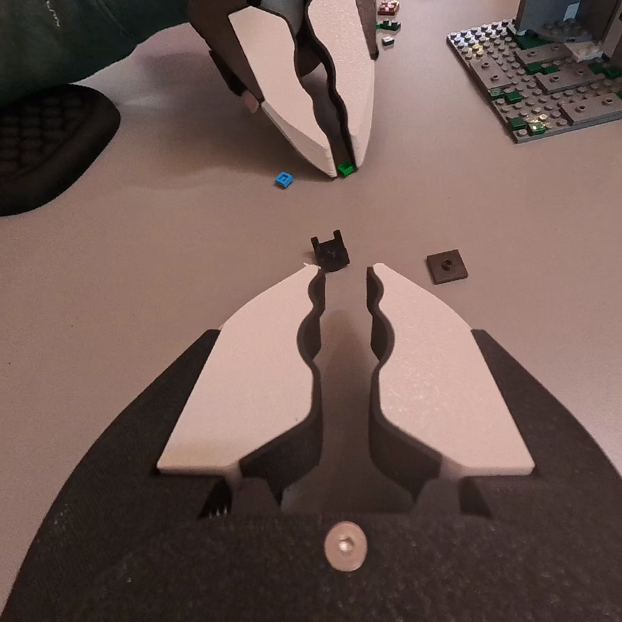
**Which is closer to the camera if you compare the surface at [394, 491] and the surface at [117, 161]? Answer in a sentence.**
When the surface at [394, 491] and the surface at [117, 161] are compared by distance to the camera, the closer is the surface at [394, 491].

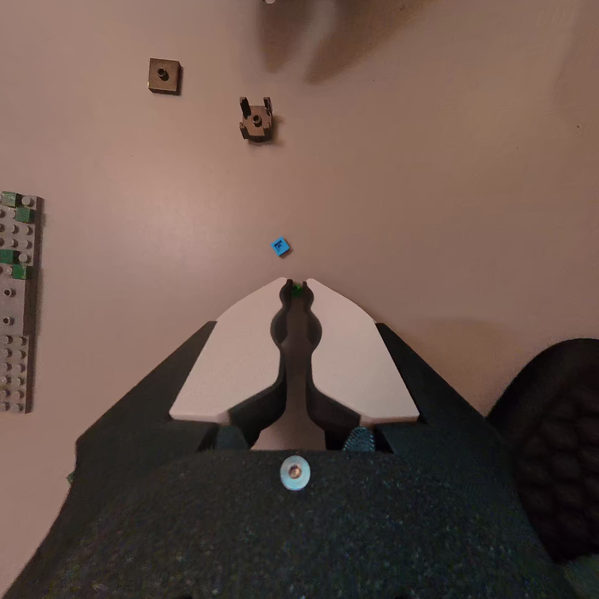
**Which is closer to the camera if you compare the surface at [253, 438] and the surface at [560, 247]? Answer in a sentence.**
When the surface at [253, 438] and the surface at [560, 247] are compared by distance to the camera, the closer is the surface at [253, 438].

